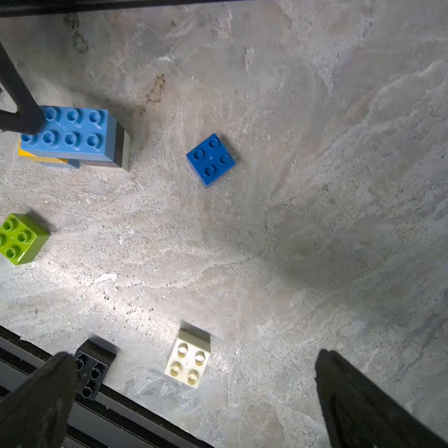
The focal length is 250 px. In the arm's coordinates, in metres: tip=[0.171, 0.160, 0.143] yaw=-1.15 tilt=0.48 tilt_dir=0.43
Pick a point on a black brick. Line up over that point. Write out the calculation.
Black brick: pixel (92, 368)
Where the gripper would land: (194, 282)
Gap right in the picture ≈ -0.088 m
Gap up in the picture ≈ -0.066 m
Picture right, in the arm's axes = (cos(yaw), sin(yaw)) = (cos(-1.15), sin(-1.15)) = (0.408, -0.913)
Picture up, in the arm's axes = (-sin(yaw), cos(yaw)) = (0.913, 0.408)
Move = gap right × picture right + gap up × picture up = -0.088 × (0.408, -0.913) + (-0.066) × (0.913, 0.408) = (-0.096, 0.053) m
Goal = tip + move = (0.171, 0.160) + (-0.096, 0.053) = (0.075, 0.213) m
Distance to move = √((-0.096)² + 0.053²) = 0.110 m
Lined up before moving (within 0.02 m)? 0.110 ≥ 0.02, so no
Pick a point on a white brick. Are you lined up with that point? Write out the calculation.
White brick: pixel (187, 359)
Where the gripper would land: (194, 282)
Gap right in the picture ≈ -0.006 m
Gap up in the picture ≈ -0.059 m
Picture right, in the arm's axes = (cos(yaw), sin(yaw)) = (cos(-1.15), sin(-1.15)) = (0.408, -0.913)
Picture up, in the arm's axes = (-sin(yaw), cos(yaw)) = (0.913, 0.408)
Move = gap right × picture right + gap up × picture up = -0.006 × (0.408, -0.913) + (-0.059) × (0.913, 0.408) = (-0.056, -0.019) m
Goal = tip + move = (0.171, 0.160) + (-0.056, -0.019) = (0.115, 0.141) m
Distance to move = √((-0.056)² + (-0.019)²) = 0.059 m
Lined up (within 0.02 m)? 0.059 ≥ 0.02, so no
